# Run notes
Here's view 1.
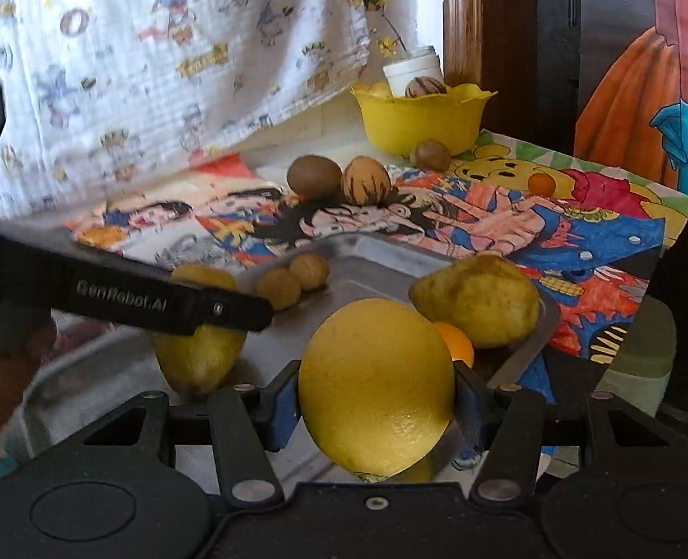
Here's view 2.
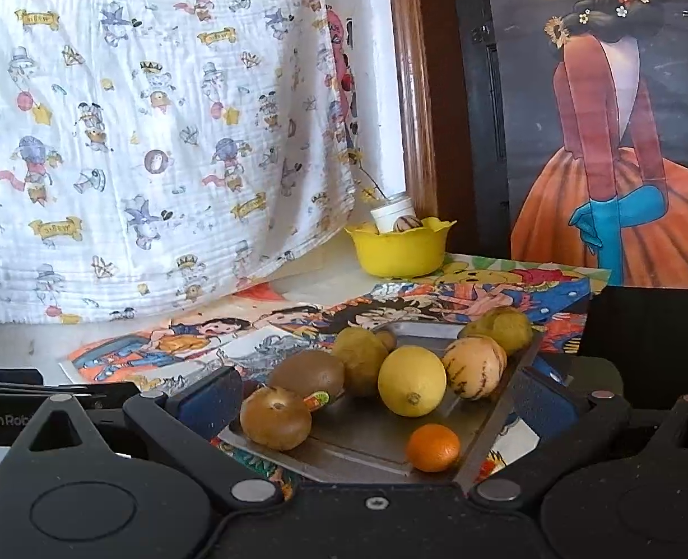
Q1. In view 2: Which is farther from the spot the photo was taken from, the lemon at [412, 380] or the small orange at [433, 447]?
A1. the lemon

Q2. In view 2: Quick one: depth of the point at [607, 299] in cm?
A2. approximately 89.8 cm

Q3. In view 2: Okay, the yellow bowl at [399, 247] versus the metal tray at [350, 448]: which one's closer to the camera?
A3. the metal tray

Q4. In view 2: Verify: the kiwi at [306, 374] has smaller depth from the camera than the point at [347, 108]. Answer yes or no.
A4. yes

